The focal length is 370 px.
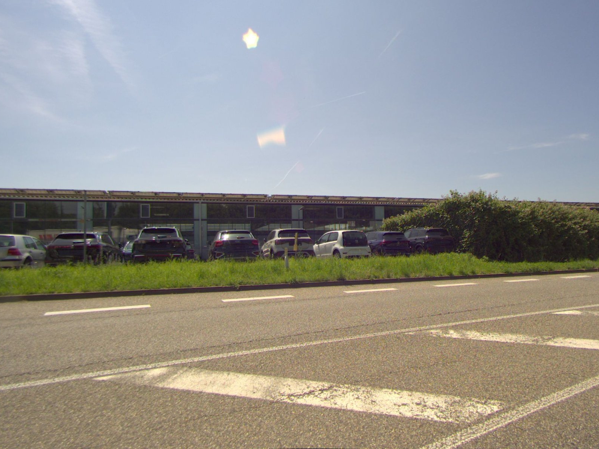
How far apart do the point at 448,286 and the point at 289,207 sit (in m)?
21.5

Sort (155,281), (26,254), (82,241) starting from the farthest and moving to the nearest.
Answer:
(26,254) → (82,241) → (155,281)

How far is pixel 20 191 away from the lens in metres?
25.0

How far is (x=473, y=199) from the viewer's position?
17288mm

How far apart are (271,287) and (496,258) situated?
10.5m

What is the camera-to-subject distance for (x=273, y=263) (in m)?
11.3

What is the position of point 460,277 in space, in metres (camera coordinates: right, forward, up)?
(4.91, 11.01, -1.56)

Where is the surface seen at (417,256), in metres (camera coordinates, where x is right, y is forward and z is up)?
(4.36, 13.41, -1.14)

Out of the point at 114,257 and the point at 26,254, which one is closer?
the point at 114,257

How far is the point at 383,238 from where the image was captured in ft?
54.2

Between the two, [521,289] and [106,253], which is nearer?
[521,289]

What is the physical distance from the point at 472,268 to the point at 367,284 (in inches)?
212

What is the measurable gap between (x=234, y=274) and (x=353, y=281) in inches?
128

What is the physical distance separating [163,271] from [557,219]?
61.2 feet

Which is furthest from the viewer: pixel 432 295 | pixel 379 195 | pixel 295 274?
pixel 379 195

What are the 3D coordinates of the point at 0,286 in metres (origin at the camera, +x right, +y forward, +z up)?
(-6.07, 7.77, -1.21)

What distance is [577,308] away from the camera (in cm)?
673

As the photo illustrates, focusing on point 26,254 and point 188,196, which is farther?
point 188,196

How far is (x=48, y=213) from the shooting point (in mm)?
25605

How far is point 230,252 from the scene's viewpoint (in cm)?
1351

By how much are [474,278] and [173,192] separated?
26154mm

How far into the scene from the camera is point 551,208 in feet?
60.7

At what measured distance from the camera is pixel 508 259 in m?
14.7
